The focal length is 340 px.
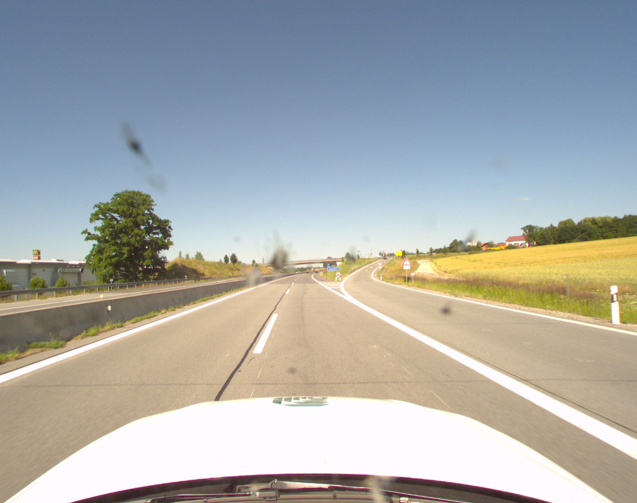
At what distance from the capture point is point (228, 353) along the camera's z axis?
6061 millimetres

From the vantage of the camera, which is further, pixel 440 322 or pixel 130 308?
pixel 130 308

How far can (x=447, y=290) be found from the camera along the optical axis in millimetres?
23790

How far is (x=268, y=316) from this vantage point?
11.3 metres

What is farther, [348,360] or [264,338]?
[264,338]

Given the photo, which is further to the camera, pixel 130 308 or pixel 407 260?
pixel 407 260

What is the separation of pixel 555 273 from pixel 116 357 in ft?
139

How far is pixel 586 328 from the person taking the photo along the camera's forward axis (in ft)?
29.0

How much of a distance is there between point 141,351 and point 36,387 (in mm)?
2014

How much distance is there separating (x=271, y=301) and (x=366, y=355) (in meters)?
11.5

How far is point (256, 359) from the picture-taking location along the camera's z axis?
565 cm

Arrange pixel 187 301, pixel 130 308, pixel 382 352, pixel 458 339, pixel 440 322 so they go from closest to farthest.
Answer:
pixel 382 352 < pixel 458 339 < pixel 440 322 < pixel 130 308 < pixel 187 301

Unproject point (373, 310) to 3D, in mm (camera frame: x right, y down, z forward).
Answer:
(2063, 2262, 13096)

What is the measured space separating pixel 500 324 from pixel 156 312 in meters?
11.3

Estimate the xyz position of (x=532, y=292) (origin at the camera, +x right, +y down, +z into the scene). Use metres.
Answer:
(10.24, 2.00, 16.92)

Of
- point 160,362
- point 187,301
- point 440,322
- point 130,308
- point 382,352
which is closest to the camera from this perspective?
point 160,362

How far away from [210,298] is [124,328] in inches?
393

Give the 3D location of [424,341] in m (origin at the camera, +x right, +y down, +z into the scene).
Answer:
(2.20, 1.91, 7.21)

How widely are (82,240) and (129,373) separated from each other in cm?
6232

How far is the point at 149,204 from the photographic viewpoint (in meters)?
66.1

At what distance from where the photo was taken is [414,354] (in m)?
6.12

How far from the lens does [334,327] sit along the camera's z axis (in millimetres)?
9046

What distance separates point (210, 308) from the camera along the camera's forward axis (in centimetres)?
1394
